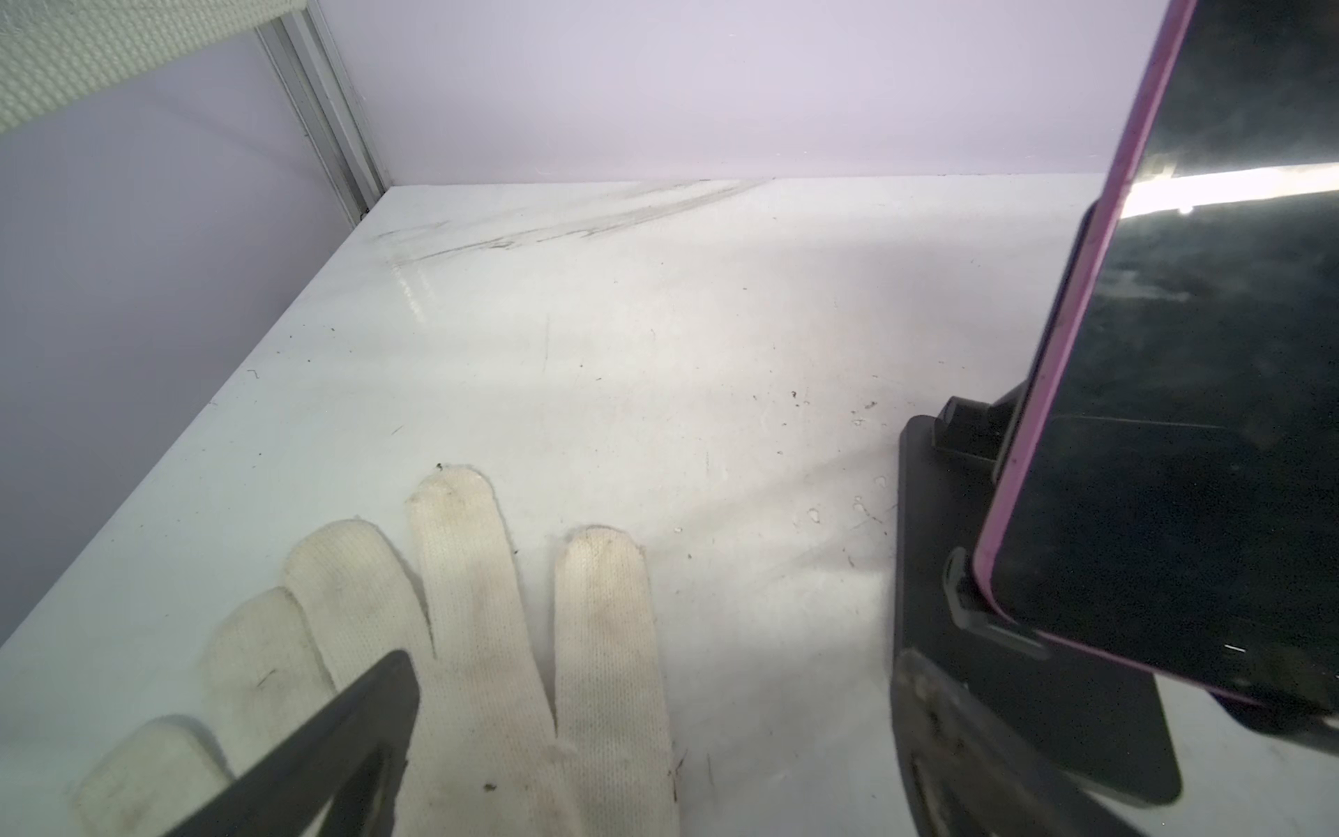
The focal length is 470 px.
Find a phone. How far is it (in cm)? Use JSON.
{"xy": [1160, 538], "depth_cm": 10.0}
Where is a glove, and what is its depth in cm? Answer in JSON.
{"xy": [504, 771], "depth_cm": 12.9}
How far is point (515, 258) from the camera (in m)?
0.31
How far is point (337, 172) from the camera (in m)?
0.39
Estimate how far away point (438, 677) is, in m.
0.15
